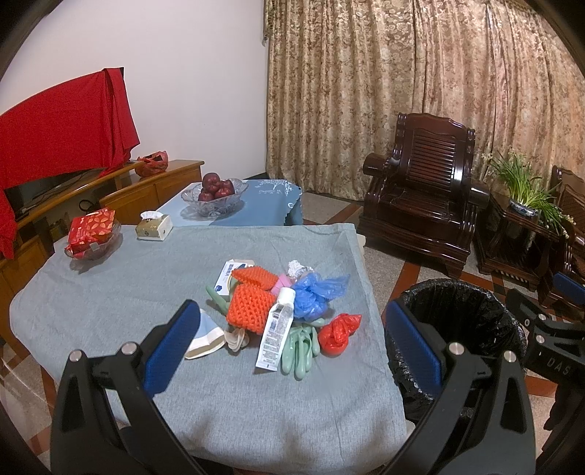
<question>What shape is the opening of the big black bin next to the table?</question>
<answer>Round</answer>
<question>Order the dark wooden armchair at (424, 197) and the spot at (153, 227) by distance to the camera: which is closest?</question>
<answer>The spot at (153, 227).</answer>
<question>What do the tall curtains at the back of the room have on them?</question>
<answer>They have a mottled, leafy-looking pattern in beige and brown.</answer>
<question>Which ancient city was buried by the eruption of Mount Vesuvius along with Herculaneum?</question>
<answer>Pompeii was buried by the eruption in AD 79.</answer>
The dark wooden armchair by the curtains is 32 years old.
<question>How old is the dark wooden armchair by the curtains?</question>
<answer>The dark wooden armchair is 32 years old.</answer>
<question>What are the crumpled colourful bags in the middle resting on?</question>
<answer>They are resting on a table with a plain grey top.</answer>
